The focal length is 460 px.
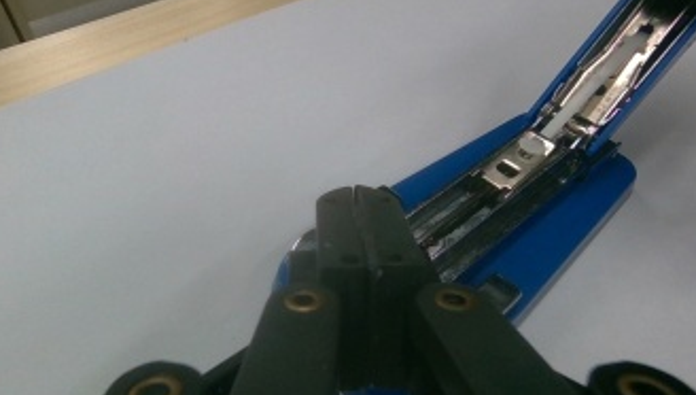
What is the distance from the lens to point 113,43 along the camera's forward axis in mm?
274

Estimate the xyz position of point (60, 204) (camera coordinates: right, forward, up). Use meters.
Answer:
(-0.103, 0.156, -0.003)

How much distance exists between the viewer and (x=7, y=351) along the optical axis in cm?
11.8

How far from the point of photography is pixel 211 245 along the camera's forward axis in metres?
0.149

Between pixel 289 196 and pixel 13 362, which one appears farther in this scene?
pixel 289 196

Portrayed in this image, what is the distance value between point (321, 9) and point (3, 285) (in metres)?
0.214

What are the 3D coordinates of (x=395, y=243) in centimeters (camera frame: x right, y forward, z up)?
(0.9, 8.6, -0.8)

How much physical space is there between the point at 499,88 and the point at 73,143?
190 mm

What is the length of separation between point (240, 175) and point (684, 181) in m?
0.169

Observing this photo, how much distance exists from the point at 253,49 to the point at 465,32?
0.116m

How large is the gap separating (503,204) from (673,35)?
0.077 meters

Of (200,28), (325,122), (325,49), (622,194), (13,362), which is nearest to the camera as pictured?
(13,362)

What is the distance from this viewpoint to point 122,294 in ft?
0.438

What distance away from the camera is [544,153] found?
0.146 metres

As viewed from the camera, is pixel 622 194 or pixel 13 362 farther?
pixel 622 194

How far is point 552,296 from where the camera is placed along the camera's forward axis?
0.145 metres

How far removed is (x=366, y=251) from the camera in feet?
0.278

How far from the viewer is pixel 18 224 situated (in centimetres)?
14.8

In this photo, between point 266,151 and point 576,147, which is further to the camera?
point 266,151

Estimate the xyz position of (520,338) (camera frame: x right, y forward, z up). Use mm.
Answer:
(23, 63, -19)

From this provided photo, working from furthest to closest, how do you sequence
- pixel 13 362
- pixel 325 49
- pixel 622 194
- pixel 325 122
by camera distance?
pixel 325 49 > pixel 325 122 > pixel 622 194 > pixel 13 362

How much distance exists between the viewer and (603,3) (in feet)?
0.969

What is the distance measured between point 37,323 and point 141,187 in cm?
5.8
